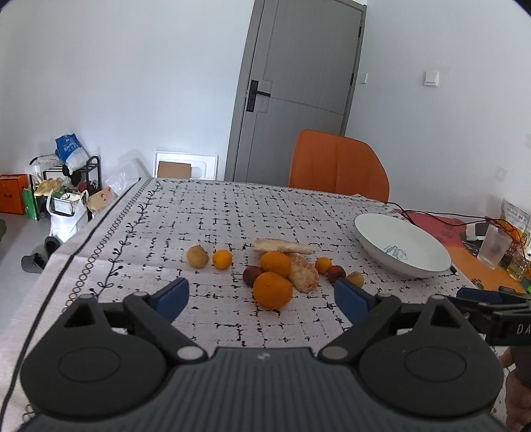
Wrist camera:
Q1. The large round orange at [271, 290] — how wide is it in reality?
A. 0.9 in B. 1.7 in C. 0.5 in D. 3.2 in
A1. B

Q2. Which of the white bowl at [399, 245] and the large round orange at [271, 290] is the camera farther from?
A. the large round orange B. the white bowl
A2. B

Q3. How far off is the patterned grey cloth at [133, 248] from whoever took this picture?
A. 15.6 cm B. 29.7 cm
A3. B

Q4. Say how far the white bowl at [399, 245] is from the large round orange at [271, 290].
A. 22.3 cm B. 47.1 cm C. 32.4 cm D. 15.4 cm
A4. C

